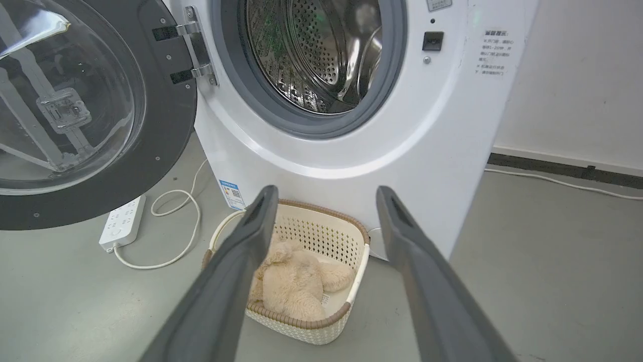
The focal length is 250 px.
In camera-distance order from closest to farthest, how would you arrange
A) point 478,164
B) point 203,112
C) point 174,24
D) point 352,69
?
1. point 478,164
2. point 174,24
3. point 203,112
4. point 352,69

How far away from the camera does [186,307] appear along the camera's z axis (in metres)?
0.060

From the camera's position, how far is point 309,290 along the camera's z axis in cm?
46.9

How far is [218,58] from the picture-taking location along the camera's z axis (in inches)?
18.47

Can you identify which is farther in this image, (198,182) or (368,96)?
(198,182)

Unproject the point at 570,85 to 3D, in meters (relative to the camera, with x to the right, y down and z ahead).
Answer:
(0.686, -0.251, 0.625)

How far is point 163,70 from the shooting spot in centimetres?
42.6

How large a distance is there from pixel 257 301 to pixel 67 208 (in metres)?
0.374

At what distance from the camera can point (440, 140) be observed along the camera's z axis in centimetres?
34.6

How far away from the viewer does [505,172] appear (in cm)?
81.0

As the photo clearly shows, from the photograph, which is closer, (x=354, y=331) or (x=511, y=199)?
(x=354, y=331)

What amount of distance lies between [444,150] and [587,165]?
0.731m

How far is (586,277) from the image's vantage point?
1.687 ft

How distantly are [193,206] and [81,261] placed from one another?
0.342 m

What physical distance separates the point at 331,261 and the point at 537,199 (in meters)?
0.649

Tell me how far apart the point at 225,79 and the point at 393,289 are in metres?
0.575

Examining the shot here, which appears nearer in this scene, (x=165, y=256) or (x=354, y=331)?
(x=354, y=331)

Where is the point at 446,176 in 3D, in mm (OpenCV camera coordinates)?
(197, -3, 374)

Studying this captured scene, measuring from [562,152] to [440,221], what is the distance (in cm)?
63.5

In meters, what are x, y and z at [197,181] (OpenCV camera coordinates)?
(-0.470, 0.012, 0.956)

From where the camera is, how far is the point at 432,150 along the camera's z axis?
35.9 centimetres

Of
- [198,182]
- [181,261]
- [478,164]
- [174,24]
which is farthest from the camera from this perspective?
[198,182]

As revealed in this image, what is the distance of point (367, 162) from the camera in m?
0.443
